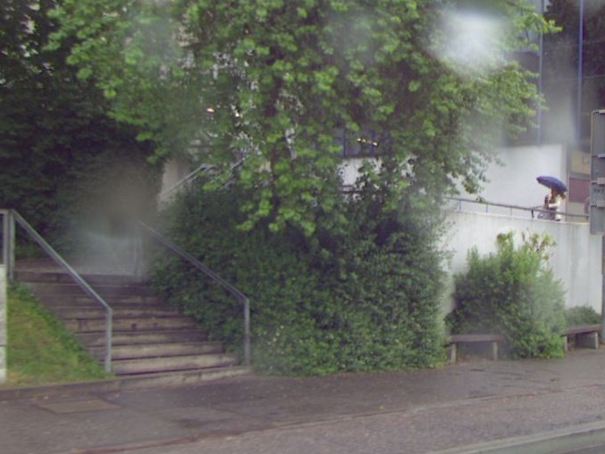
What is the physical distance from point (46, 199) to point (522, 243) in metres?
9.92

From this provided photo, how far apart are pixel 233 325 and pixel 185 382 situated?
1450 millimetres

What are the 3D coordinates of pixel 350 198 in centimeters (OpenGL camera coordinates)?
(76, 42, -1384)

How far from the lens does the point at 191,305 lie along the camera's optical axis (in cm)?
1315

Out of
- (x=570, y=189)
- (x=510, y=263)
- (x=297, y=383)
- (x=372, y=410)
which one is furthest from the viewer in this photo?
(x=570, y=189)

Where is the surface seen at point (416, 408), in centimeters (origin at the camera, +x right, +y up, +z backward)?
(126, -192, -962)

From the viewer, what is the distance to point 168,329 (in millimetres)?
12154

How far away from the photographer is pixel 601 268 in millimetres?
20863

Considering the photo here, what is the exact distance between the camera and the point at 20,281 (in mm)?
12444

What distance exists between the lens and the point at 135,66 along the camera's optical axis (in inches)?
424

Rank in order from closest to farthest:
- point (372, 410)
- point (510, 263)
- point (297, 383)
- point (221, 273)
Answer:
point (372, 410) → point (297, 383) → point (221, 273) → point (510, 263)

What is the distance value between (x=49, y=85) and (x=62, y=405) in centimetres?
1001

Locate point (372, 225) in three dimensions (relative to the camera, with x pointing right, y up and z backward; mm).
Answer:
(1077, 21, -13480)

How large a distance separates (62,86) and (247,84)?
308 inches

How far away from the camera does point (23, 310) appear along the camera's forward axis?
1175cm

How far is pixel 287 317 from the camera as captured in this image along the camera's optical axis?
12.3 m

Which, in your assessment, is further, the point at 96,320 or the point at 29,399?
the point at 96,320

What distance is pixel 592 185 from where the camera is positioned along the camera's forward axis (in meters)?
20.4

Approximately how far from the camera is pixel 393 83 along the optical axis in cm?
1069

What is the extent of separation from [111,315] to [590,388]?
21.6 ft

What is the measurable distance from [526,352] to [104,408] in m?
9.27

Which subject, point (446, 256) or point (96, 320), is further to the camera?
point (446, 256)

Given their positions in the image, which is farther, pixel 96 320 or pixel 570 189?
pixel 570 189
